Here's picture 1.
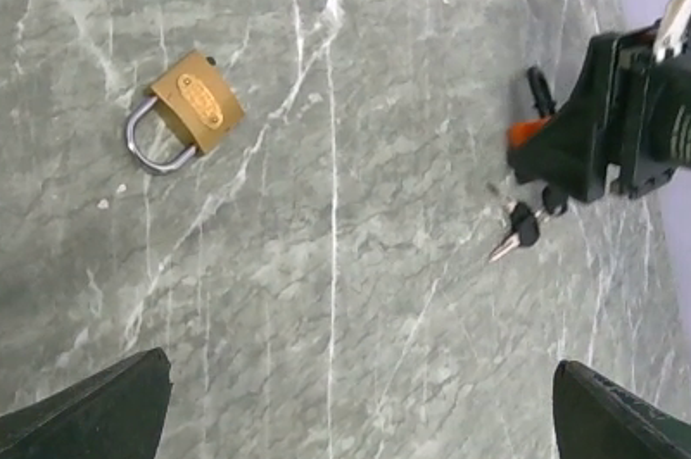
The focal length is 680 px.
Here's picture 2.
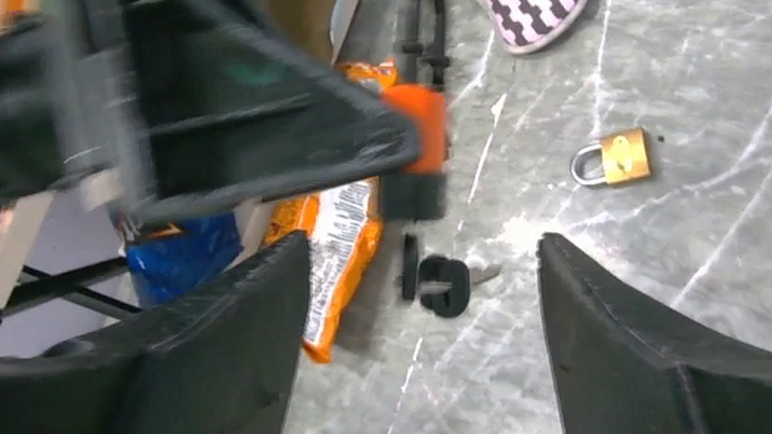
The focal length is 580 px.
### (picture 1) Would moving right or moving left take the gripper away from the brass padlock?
Right.

